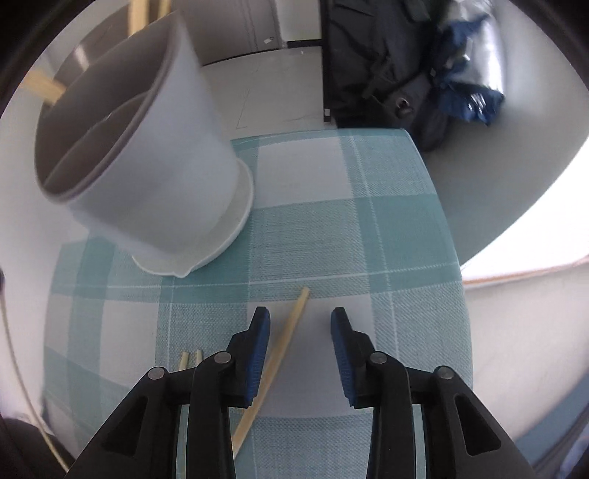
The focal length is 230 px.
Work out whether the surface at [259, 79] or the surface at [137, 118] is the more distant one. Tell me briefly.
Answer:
Looks like the surface at [259, 79].
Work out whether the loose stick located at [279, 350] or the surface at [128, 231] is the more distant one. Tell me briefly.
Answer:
Looks like the loose stick located at [279, 350].
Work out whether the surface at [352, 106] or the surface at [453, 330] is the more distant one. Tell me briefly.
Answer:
Looks like the surface at [352, 106].
